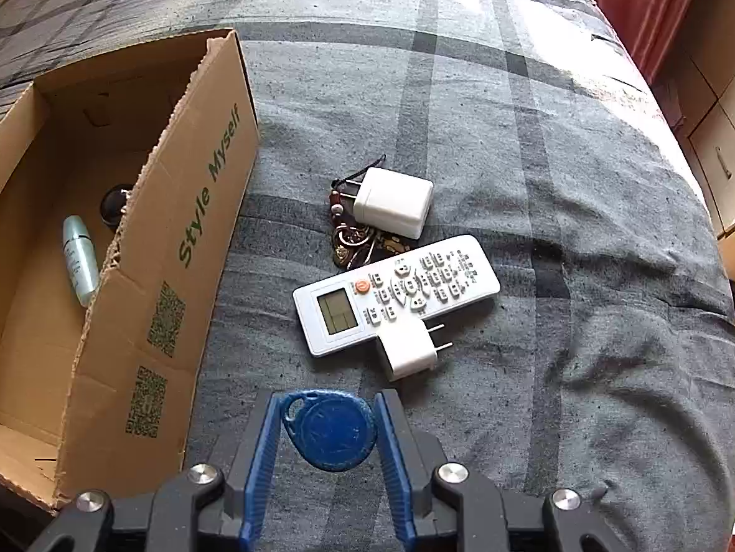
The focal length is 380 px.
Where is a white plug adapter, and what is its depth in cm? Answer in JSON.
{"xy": [413, 353], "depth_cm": 21.9}
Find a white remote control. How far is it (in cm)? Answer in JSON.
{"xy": [397, 294], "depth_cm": 24.0}
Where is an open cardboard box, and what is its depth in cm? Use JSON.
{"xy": [161, 269], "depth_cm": 17.5}
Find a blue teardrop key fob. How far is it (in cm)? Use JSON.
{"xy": [332, 428], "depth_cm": 11.6}
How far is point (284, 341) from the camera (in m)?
0.24
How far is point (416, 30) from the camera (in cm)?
38.6
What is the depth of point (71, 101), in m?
0.26
